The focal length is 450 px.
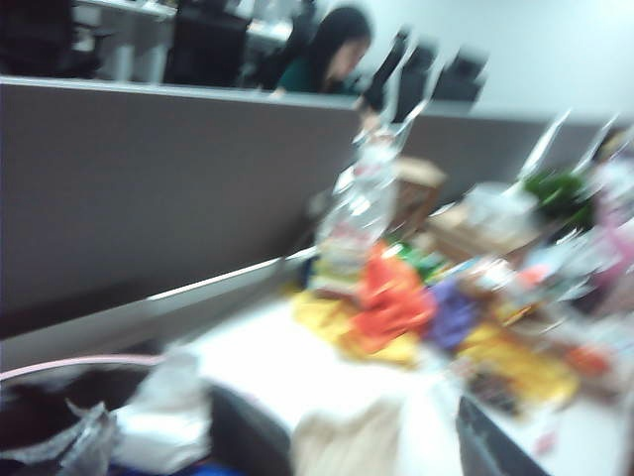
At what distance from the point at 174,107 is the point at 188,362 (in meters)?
0.37

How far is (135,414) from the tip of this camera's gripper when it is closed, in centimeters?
20.7

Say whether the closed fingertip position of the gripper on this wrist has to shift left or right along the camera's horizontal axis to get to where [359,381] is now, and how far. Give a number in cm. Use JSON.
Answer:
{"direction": "right", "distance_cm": 6.4}

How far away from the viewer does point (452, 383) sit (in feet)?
2.54

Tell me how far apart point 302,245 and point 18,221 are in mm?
522

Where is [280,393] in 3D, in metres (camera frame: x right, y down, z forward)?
(-0.065, 0.224, 0.656)

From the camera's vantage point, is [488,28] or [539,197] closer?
[539,197]

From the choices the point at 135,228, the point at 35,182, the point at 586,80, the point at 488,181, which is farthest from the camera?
the point at 586,80

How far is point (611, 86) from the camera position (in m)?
3.30

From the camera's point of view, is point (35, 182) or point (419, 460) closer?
point (35, 182)

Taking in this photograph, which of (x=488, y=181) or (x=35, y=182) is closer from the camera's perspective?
(x=35, y=182)

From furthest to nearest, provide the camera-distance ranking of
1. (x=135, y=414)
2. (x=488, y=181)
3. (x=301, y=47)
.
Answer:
(x=301, y=47) → (x=488, y=181) → (x=135, y=414)

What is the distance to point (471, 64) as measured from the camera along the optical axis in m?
3.54

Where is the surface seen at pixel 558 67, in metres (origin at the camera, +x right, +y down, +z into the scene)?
(1.770, -1.302, 3.438)

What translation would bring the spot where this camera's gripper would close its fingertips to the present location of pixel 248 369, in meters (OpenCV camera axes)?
(-0.106, 0.157, 0.579)

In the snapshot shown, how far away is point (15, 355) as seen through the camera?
0.53 m

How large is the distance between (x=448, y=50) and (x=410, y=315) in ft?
11.68

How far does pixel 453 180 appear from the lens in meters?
1.35

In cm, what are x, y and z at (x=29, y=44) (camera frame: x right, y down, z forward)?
(-174.6, -114.9, 264.8)

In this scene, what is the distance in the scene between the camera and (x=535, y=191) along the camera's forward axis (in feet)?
4.39

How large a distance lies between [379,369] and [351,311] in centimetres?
11.4

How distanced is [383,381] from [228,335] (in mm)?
267

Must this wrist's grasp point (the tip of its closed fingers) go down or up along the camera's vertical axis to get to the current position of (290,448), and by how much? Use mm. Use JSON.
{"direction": "down", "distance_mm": 92}

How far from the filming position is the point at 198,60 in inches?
119.88

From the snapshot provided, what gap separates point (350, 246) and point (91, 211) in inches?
17.11

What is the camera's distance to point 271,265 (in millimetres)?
894

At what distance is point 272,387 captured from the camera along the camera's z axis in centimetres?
66.1
